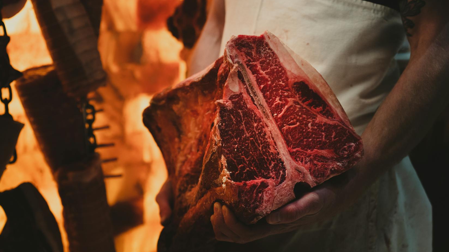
- The t-bone steak @ [244, 138] is how far from the camera? [centimetres]
= 53.2
